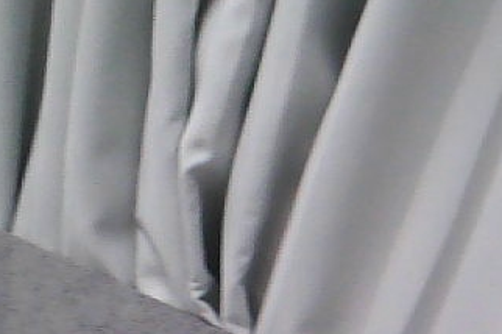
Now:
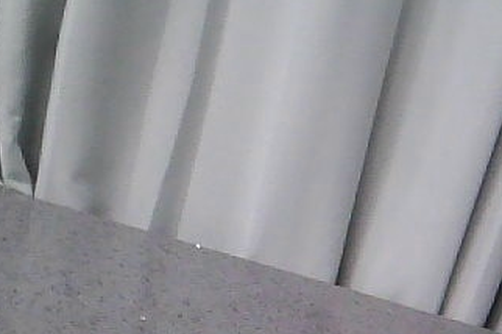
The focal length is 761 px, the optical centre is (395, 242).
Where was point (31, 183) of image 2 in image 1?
[251, 329]
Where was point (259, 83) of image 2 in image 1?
out of view
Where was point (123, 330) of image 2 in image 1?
out of view
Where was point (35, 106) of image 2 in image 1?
[267, 246]
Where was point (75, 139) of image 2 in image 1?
[305, 288]
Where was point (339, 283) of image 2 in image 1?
out of view
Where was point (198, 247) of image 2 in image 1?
out of view
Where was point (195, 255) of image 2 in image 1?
out of view
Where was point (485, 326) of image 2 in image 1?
out of view
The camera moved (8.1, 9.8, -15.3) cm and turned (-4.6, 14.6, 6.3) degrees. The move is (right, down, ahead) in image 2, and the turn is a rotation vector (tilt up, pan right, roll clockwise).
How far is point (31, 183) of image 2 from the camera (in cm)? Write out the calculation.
In image 1: (251, 329)
Lens distortion: small
With the camera's turn undone = (251, 329) rotated by (4.6, -14.6, -6.3) degrees = (45, 300)
Shift in y = 300 - 183 = 117 px
Pixels from centre = 300 - 242 = 58 px
Depth = (focal length * move down - pixels from centre * move ahead) / shift = (761 * 9.8 - 58 * (-15.3)) / 117 = (7457.8 - (-887.4)) / 117 = 8345.2 / 117 = 71.3 cm
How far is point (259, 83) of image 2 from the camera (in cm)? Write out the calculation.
In image 1: out of view, so can't triangulate
Depth by eye: about 70.5 cm
